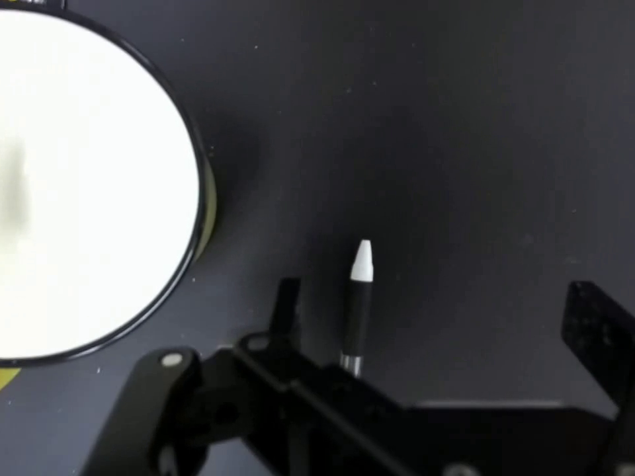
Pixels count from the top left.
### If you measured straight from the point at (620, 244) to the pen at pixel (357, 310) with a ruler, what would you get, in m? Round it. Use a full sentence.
Measured in 3D, the distance from the point at (620, 244) to the pen at pixel (357, 310) is 0.15 m.

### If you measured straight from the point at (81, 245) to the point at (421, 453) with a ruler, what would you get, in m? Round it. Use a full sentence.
Measured in 3D, the distance from the point at (81, 245) to the point at (421, 453) is 0.11 m.

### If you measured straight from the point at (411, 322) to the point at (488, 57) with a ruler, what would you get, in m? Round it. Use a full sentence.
Measured in 3D, the distance from the point at (411, 322) to the point at (488, 57) is 0.14 m.

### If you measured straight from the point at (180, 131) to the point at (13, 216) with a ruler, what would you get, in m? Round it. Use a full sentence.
Measured in 3D, the distance from the point at (180, 131) to the point at (13, 216) is 0.05 m.

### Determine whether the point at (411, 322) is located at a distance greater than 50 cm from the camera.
nope

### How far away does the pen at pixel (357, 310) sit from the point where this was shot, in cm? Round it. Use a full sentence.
The distance from the camera to the pen at pixel (357, 310) is 23 cm.

